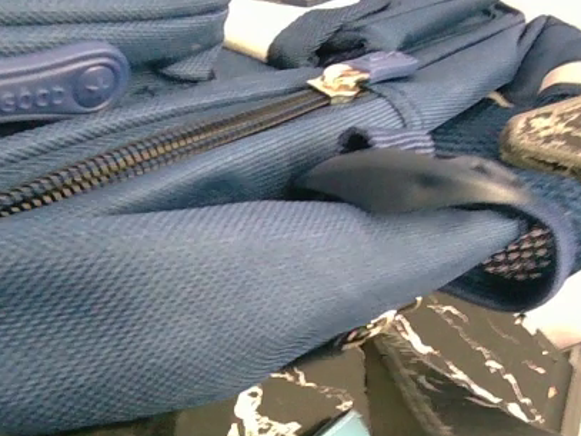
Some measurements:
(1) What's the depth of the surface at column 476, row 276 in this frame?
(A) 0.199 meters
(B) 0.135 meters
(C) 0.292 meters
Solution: B
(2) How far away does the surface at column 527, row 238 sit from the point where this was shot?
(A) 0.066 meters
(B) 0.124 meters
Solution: B
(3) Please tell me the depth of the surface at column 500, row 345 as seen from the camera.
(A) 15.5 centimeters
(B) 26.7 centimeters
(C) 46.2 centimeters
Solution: C
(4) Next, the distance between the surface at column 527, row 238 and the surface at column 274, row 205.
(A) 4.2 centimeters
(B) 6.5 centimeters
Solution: B
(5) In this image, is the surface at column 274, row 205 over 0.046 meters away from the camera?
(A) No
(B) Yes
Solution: B
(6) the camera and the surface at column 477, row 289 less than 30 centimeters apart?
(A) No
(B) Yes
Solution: B
